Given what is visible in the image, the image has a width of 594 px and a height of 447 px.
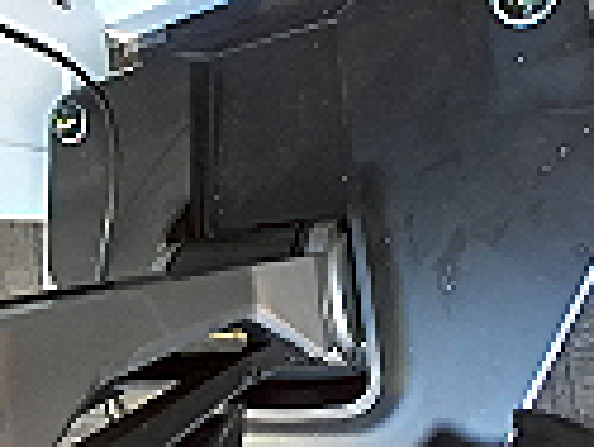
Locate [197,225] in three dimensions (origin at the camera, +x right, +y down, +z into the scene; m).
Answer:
(-0.115, 0.003, 0.485)

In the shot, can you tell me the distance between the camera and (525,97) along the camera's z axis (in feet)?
1.21

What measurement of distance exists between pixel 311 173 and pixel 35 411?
371 mm

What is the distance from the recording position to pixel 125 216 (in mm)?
518

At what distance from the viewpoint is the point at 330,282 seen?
0.33 m

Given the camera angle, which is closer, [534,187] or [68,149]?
[534,187]

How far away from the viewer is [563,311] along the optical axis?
33.9 cm

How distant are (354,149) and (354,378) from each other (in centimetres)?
23.4

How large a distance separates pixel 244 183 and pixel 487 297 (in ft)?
0.95

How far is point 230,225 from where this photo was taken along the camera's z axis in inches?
19.22

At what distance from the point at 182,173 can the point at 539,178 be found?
1.229 ft

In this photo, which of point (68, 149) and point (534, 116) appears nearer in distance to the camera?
point (534, 116)

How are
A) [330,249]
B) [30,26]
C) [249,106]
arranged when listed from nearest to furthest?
[330,249]
[249,106]
[30,26]

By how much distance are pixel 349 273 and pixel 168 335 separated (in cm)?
20.5

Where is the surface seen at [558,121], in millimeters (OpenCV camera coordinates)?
(230, -90, 357)

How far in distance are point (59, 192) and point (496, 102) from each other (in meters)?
0.54

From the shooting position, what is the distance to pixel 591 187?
34.2 cm

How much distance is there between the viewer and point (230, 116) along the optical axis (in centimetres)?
52.6

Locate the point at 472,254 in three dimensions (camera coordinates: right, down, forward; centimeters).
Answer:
(15.9, 2.8, 36.9)

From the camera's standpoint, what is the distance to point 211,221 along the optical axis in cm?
49.5

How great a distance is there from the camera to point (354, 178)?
419 mm

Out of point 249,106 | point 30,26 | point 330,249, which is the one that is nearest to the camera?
point 330,249

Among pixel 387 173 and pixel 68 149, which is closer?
pixel 387 173
